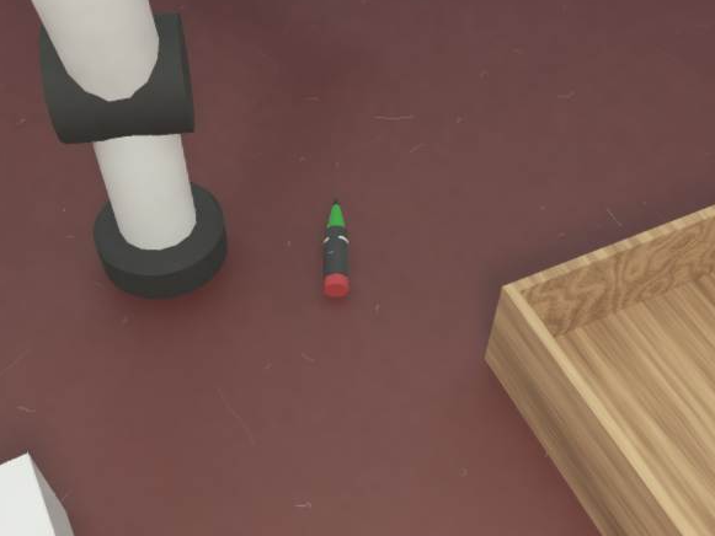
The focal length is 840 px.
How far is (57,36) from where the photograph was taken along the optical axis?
0.411m

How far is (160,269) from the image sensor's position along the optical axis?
56.4 cm

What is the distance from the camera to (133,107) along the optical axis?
46.8 cm

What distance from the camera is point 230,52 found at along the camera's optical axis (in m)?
0.765

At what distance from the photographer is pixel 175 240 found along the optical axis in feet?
1.878

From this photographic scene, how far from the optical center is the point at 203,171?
0.670m

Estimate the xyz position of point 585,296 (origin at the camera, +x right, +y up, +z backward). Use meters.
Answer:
(0.147, -0.019, -0.545)

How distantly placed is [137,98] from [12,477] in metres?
0.210

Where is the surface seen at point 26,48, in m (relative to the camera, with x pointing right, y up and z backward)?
(-0.301, 0.199, -0.764)

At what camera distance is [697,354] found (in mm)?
565

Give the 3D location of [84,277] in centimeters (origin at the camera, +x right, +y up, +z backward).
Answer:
(-19.6, -0.7, -60.1)

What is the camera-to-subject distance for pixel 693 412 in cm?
53.7

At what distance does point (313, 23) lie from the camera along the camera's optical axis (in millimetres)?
794
